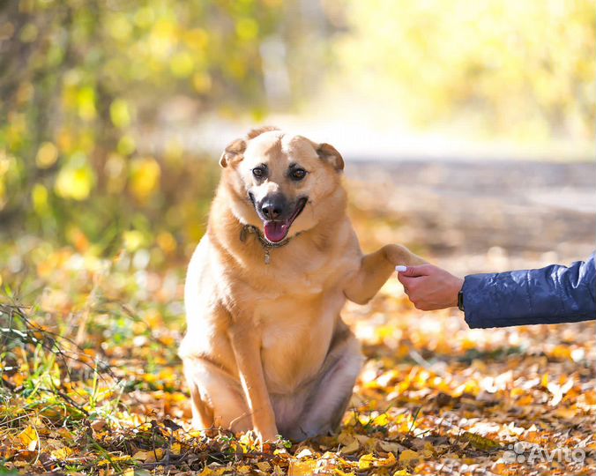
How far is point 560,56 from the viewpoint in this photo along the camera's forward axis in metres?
23.8

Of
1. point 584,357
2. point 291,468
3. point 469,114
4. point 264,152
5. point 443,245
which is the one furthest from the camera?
point 469,114

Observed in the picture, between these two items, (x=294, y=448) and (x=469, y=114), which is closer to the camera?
(x=294, y=448)

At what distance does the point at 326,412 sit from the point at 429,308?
1176mm

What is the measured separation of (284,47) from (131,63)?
146 ft

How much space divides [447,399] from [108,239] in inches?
243

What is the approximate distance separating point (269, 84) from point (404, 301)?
146 feet

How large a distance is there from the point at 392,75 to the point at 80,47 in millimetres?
28133

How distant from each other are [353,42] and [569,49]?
18.7 meters

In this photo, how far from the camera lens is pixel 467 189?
89.0 feet

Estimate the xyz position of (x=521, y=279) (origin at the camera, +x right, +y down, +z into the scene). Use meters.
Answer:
(0.83, 0.15, 6.08)

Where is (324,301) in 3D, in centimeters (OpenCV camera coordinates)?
(12, 29, 755)

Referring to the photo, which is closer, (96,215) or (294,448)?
(294,448)

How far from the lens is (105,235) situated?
16.0 metres

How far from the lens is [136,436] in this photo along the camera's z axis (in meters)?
6.87

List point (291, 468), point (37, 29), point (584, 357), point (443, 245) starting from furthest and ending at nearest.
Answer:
point (443, 245)
point (37, 29)
point (584, 357)
point (291, 468)

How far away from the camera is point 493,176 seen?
2902 centimetres

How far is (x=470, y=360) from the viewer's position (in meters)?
10.3

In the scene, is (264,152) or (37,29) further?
(37,29)

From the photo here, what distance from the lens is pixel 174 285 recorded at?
47.0 ft

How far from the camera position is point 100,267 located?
1060 centimetres

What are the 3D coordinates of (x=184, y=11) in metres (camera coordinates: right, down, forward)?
(-1.12, -2.25, 16.30)

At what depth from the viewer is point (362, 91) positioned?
55.3 metres
